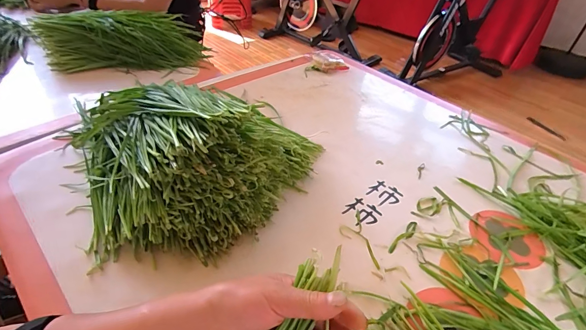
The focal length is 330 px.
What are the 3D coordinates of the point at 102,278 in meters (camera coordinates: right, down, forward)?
(-0.211, 0.125, 0.368)

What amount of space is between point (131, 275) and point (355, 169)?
13.94 inches

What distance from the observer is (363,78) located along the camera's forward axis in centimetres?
80.1

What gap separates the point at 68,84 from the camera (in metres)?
0.691

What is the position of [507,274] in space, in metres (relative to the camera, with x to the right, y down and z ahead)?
(0.262, 0.134, 0.408)

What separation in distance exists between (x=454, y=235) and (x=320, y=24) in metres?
2.560

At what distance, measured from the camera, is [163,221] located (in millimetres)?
369

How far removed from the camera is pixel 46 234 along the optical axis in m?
0.405

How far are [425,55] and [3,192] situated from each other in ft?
7.744

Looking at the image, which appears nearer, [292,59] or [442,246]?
[442,246]

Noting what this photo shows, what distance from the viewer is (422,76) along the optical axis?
2.437m

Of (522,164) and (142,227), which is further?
(522,164)

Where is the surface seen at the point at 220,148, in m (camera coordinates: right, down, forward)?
(-0.083, -0.019, 0.378)

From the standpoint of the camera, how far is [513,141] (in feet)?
2.141

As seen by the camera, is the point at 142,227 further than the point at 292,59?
No

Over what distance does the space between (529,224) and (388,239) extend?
211 millimetres

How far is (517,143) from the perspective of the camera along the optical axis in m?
0.647

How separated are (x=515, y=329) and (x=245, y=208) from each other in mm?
323

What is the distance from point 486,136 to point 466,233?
28.6 centimetres

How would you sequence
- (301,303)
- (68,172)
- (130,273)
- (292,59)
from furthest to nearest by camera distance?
(292,59) > (68,172) > (130,273) > (301,303)

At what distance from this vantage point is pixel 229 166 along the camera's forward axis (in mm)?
390

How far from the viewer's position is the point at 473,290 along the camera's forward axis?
38.6 centimetres

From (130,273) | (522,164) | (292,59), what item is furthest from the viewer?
(292,59)
